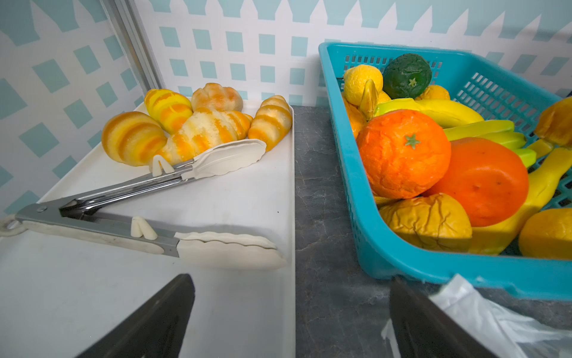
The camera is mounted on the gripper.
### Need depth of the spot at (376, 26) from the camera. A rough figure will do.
35 cm.

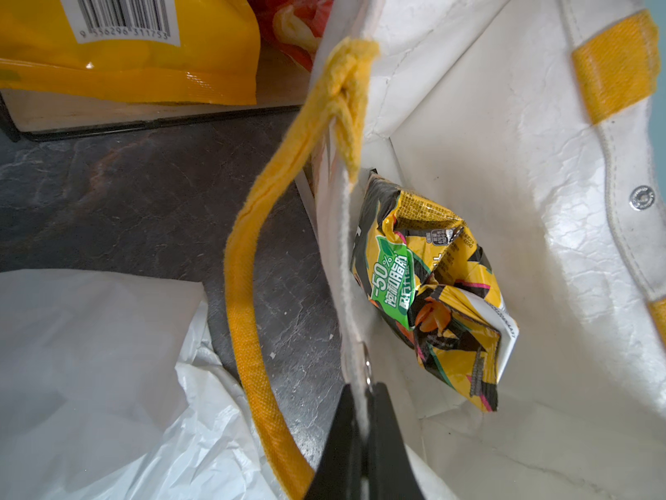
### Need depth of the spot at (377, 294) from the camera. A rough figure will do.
19 cm.

